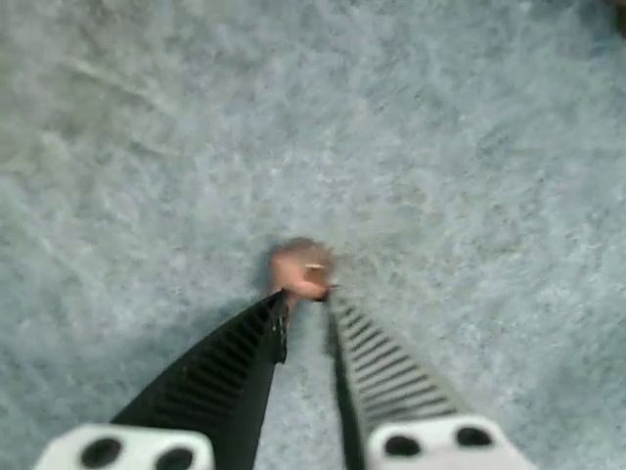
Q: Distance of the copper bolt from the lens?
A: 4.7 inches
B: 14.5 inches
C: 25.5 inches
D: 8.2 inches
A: A
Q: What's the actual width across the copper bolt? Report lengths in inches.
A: 0.7 inches
